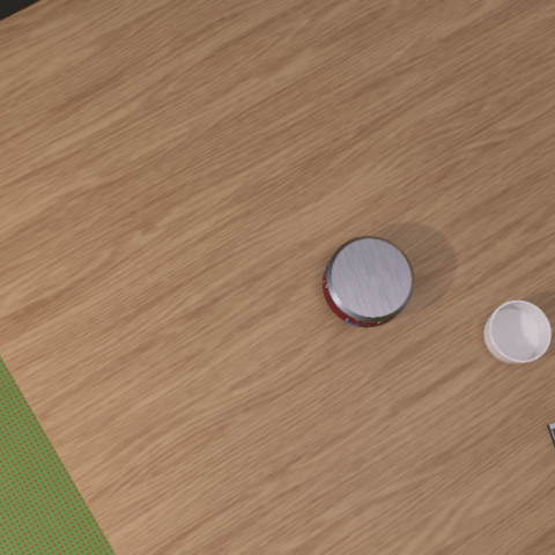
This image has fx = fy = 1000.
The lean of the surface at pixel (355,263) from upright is 90°.
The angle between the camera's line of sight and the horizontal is 75°.
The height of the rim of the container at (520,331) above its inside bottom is 22 millimetres.
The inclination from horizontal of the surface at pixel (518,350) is 0°.
